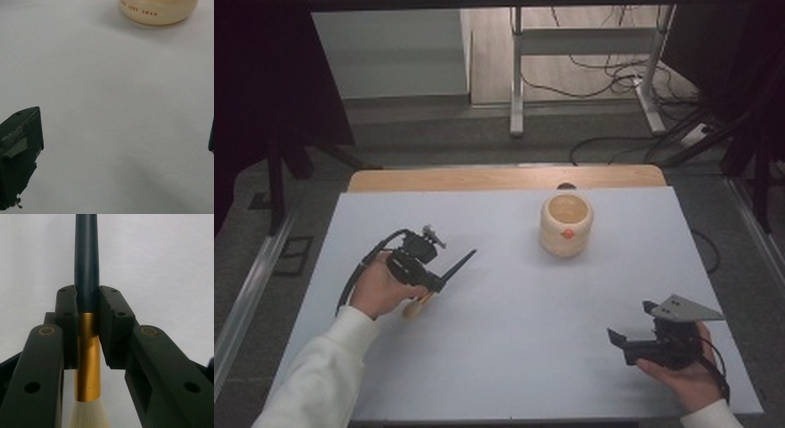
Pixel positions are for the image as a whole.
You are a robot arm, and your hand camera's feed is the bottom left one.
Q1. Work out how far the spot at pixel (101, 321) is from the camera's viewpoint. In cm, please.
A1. ~10.4 cm

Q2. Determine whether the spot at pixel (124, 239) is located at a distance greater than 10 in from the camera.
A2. nope

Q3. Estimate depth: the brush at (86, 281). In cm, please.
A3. ~10.4 cm

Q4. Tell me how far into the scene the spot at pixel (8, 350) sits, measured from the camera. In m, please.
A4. ~0.135 m

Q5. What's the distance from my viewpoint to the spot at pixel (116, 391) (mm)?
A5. ~159 mm

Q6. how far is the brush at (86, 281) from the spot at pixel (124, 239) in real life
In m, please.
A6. ~0.072 m

